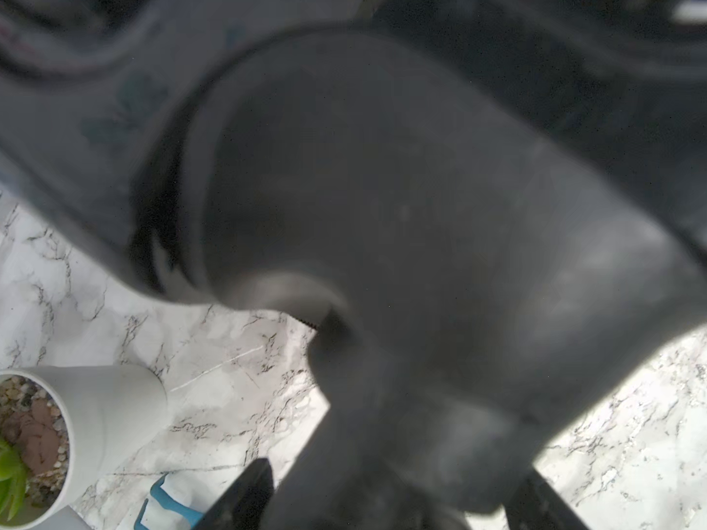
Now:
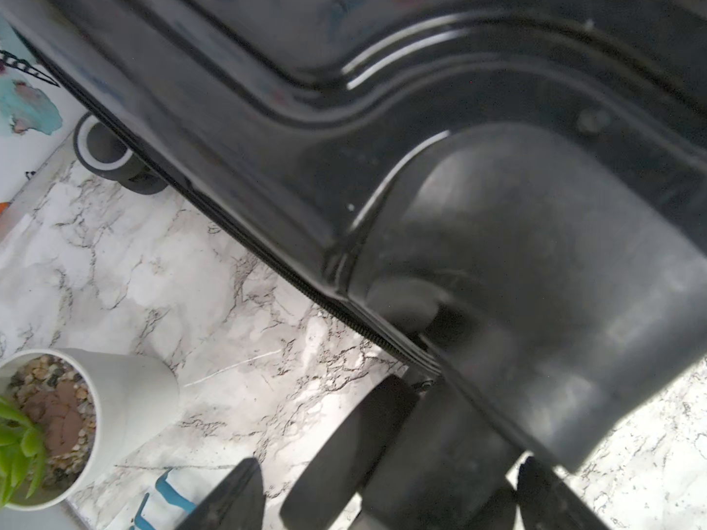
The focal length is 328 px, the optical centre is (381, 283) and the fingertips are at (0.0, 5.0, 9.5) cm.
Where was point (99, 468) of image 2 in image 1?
[82, 484]
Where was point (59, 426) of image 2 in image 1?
[37, 446]
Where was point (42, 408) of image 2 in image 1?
[17, 429]
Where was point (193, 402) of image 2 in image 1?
[181, 406]
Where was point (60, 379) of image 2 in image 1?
[33, 398]
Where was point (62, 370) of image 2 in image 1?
[34, 389]
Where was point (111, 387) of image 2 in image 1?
[85, 403]
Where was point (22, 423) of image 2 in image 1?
out of view
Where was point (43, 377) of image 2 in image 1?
[17, 397]
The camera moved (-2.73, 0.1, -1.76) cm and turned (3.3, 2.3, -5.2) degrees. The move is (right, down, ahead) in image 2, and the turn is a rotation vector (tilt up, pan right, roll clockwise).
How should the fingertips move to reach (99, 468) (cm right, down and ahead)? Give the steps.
In image 1: (82, 484)
Lens distortion: small
Corrected for the turn = (82, 484) rotated by (-3.3, -2.3, 5.2) degrees = (26, 489)
Disparity in x = 26 - 99 = -73 px
Pixels from centre = 26 - 381 = -355 px
Depth = (focal length * move right - pixels from centre * move ahead) / disparity = (328 * (-2.73) - (-355) * (-1.76)) / (-73) = (-895.44 - 624.8) / (-73) = -1520.24 / (-73) = 20.8 cm
Right of the camera ~ -17.9 cm
Down from the camera ~ 11.0 cm
From the fingertips = (right, down, depth) - fingertips = (-17.9, 11.0, 20.8) - (0.0, 5.0, 9.5) = (-17.9, 6.0, 11.3) cm
Between the fingers? no
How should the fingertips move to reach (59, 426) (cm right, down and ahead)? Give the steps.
In image 1: (37, 446)
Lens distortion: small
Corrected for the turn = (37, 446) rotated by (-3.3, -2.3, 5.2) degrees = (-18, 443)
Disparity in x = -18 - 59 = -77 px
Pixels from centre = -18 - 381 = -399 px
Depth = (focal length * move right - pixels from centre * move ahead) / disparity = (328 * (-2.73) - (-399) * (-1.76)) / (-77) = (-895.44 - 702.24) / (-77) = -1597.68 / (-77) = 20.7 cm
Right of the camera ~ -20.4 cm
Down from the camera ~ 8.5 cm
From the fingertips = (right, down, depth) - fingertips = (-20.4, 8.5, 20.7) - (0.0, 5.0, 9.5) = (-20.4, 3.5, 11.2) cm
Between the fingers? no
